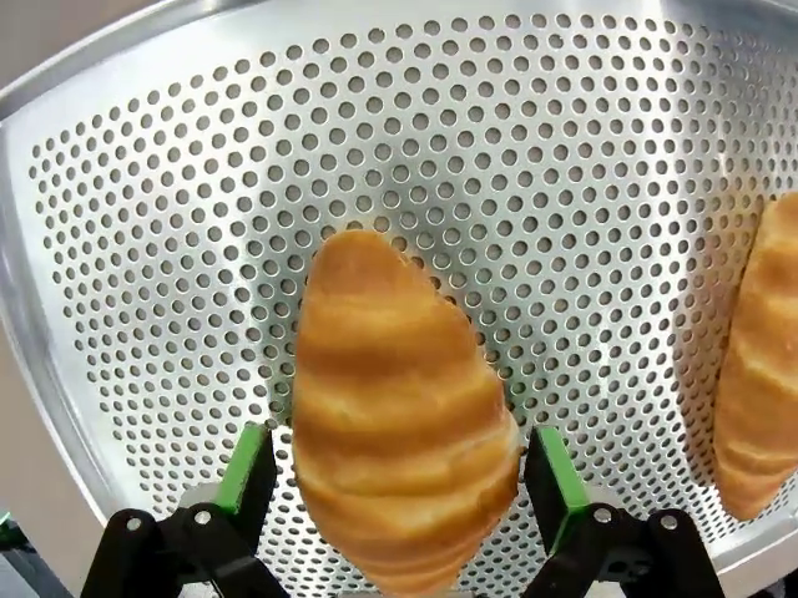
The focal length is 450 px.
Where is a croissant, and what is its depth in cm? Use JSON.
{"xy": [408, 451], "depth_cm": 10.7}
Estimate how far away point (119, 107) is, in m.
0.12
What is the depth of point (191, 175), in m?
0.13
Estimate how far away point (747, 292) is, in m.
0.13
